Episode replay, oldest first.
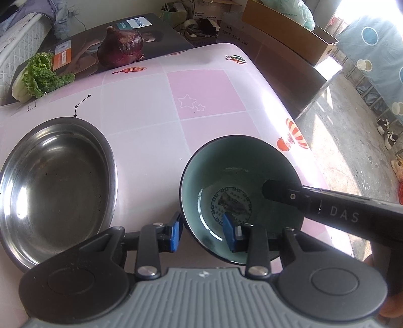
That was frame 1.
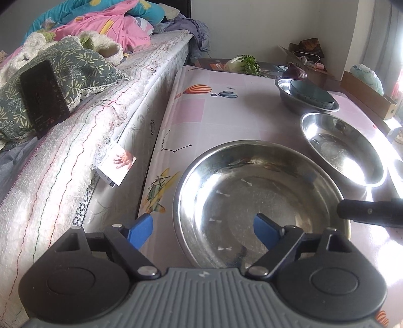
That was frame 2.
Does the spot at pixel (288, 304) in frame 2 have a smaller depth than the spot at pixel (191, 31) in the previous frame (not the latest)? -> Yes
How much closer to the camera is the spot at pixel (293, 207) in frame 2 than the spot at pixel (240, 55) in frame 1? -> 16 cm
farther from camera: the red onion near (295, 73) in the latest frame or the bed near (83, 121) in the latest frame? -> The red onion
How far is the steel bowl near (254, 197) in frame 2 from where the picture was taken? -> Roughly 20 cm
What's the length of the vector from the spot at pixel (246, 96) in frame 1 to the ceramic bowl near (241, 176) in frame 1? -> Roughly 17 cm
